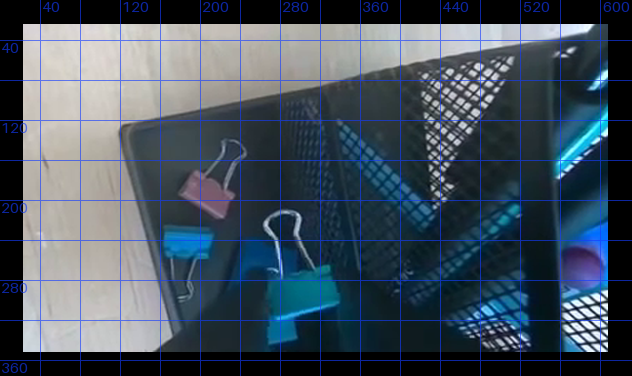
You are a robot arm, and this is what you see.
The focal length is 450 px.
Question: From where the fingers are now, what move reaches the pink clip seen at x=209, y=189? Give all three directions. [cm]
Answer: Left: 2.9 centimeters / up: 1.4 centimeters / forward: 4.1 centimeters.

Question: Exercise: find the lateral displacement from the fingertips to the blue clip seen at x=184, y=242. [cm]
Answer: Left: 3.7 centimeters.

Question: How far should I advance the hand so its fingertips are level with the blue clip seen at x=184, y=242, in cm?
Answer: 3.5 centimeters.

